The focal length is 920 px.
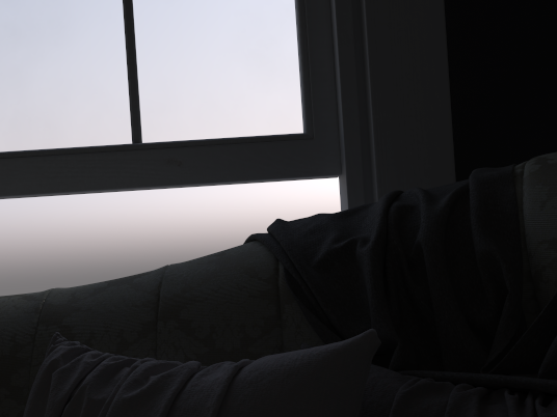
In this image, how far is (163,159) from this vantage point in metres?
2.12

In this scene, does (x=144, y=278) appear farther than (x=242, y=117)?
No

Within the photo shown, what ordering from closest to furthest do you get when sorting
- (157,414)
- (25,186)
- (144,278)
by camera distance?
(157,414) < (144,278) < (25,186)

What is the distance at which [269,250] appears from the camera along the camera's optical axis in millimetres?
1593

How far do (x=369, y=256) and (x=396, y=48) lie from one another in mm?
798

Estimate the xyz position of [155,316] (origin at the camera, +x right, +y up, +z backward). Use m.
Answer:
(-0.20, -0.18, -1.51)

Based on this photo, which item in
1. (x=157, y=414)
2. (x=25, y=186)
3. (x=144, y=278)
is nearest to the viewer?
(x=157, y=414)

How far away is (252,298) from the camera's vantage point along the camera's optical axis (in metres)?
1.51

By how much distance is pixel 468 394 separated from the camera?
1.20 meters

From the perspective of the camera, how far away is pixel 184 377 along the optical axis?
1.20m

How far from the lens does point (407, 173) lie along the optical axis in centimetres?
209

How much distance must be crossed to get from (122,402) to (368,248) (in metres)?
0.48

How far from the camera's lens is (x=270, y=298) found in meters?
1.50

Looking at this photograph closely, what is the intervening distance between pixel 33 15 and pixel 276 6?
56cm

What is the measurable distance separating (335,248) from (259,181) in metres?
0.66

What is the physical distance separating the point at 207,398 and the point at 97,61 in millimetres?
1205

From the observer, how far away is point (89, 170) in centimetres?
210

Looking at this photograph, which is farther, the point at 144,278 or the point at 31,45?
the point at 31,45

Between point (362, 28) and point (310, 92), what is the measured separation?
183 millimetres

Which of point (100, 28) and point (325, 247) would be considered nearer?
point (325, 247)

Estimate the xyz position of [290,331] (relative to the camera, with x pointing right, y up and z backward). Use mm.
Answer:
(19, -197, -1466)

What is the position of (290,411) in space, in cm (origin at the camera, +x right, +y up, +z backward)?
(1, -25, -112)

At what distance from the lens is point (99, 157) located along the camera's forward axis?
2105 mm
